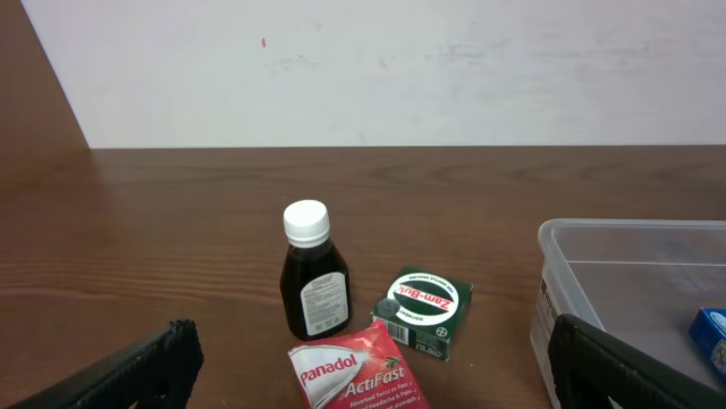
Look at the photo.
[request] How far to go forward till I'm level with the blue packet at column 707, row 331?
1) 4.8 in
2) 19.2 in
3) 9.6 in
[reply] 1) 4.8 in
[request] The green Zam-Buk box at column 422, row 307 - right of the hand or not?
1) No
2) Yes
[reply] 2) Yes
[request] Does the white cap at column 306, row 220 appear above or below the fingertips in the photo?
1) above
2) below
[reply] 1) above
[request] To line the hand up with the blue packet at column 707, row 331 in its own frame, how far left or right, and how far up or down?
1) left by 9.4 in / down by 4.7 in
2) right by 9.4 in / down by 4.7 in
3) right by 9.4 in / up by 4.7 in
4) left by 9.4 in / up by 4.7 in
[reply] 2) right by 9.4 in / down by 4.7 in
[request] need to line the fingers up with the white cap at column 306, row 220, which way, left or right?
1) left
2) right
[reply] 1) left
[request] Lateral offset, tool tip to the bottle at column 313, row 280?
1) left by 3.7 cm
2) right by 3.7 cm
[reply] 1) left by 3.7 cm
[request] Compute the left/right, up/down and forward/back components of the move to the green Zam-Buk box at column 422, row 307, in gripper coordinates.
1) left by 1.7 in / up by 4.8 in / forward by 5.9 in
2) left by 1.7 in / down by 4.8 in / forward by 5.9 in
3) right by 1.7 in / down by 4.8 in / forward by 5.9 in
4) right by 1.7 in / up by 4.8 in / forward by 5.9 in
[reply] 3) right by 1.7 in / down by 4.8 in / forward by 5.9 in
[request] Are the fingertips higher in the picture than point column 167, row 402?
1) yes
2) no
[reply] 1) yes
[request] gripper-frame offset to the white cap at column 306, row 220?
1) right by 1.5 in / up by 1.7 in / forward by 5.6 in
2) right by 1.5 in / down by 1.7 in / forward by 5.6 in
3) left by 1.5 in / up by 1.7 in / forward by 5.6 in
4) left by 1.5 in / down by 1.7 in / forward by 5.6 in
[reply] 4) left by 1.5 in / down by 1.7 in / forward by 5.6 in
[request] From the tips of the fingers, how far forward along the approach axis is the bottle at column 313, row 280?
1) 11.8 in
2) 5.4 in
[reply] 2) 5.4 in
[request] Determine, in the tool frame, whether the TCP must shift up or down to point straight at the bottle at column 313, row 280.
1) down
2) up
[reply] 1) down
